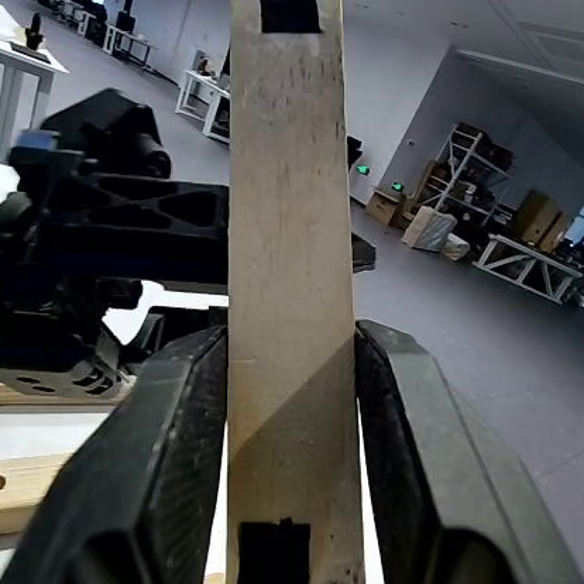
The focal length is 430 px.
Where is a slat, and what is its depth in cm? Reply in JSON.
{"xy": [291, 164], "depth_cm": 10.7}
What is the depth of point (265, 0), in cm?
11.6
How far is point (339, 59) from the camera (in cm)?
11.3
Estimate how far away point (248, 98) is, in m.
0.111
